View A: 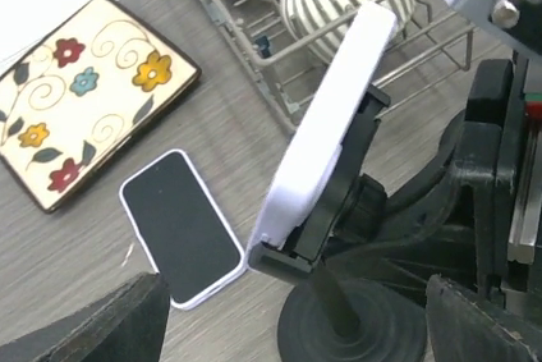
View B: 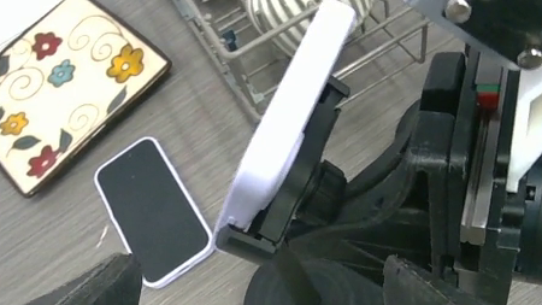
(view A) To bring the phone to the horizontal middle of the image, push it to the right.
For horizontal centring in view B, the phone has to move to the right.
